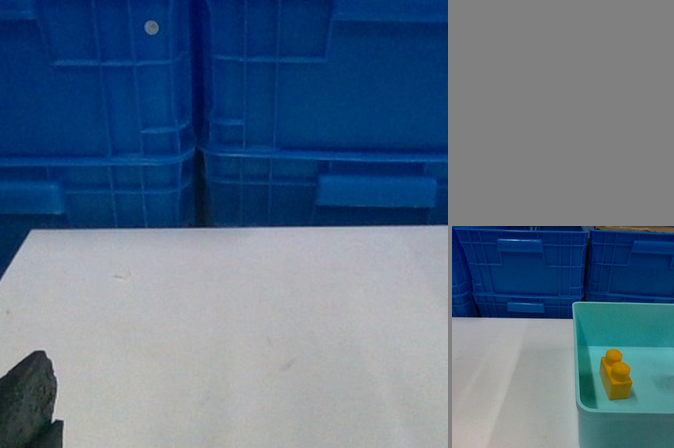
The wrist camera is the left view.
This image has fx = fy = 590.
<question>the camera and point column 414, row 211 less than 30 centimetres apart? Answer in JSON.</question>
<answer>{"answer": false}</answer>
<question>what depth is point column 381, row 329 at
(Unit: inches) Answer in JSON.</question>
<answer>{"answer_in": 15.3}</answer>
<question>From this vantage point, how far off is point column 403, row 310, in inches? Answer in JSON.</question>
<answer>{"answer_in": 16.0}</answer>
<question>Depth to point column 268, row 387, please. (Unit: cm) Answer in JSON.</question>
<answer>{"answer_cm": 34.3}</answer>
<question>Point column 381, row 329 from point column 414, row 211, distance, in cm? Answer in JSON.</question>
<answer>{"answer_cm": 17.7}</answer>
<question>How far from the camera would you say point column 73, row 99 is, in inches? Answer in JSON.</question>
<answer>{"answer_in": 18.4}</answer>
